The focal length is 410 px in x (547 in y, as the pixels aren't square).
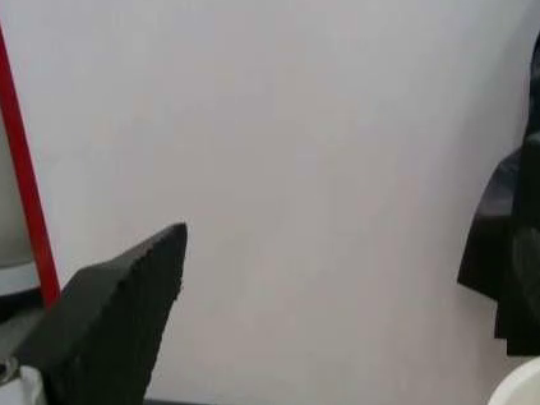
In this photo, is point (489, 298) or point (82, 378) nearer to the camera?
point (82, 378)

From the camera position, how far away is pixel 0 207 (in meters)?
0.823

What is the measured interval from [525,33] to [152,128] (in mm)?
399

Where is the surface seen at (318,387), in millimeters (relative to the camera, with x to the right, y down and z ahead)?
(64, 178, 519)

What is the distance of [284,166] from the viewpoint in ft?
1.535

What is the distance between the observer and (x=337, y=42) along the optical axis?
424 millimetres

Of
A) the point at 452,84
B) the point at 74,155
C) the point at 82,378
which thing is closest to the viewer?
the point at 82,378

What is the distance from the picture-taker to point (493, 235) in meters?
0.413

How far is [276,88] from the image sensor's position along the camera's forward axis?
45.1cm

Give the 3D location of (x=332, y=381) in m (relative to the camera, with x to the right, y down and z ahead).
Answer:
(0.081, 0.170, 0.511)

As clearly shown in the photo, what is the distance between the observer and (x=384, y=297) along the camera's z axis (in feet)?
1.535

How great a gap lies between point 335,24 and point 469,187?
0.187m

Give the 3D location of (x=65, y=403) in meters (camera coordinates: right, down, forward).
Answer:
(-0.036, 0.027, 0.077)

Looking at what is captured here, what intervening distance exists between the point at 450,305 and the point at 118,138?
0.414 metres

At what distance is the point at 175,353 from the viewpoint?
56.7 cm

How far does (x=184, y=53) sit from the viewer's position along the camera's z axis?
46.9 cm

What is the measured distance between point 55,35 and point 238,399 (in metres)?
0.396

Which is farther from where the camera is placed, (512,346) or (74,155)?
(74,155)

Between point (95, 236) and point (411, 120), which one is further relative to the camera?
point (95, 236)

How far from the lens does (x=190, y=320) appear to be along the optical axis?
0.548 meters

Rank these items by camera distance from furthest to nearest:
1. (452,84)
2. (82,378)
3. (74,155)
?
(74,155), (452,84), (82,378)

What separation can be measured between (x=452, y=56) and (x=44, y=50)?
451 millimetres

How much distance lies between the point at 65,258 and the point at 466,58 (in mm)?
526
